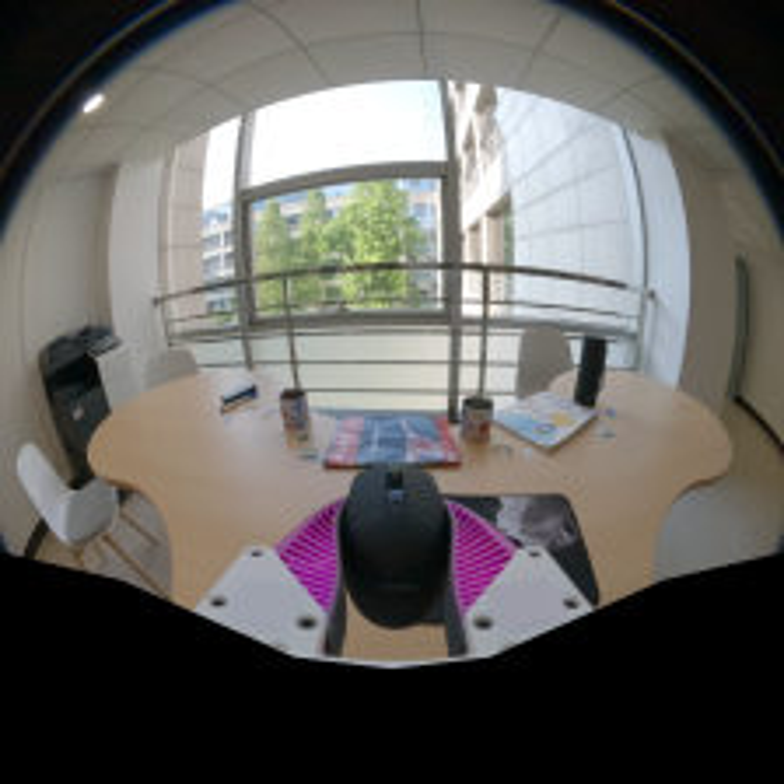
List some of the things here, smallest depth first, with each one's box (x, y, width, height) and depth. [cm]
black mouse pad: [424, 494, 174, 129], 43.6 cm
mug: [462, 396, 32, 45], 64.3 cm
red and blue magazine: [322, 416, 140, 53], 68.5 cm
mug: [280, 388, 32, 42], 71.6 cm
white open book: [494, 392, 101, 60], 73.2 cm
black cylindrical bottle: [574, 336, 32, 70], 74.2 cm
white chair: [147, 350, 53, 38], 140.5 cm
white chair: [514, 326, 60, 73], 148.7 cm

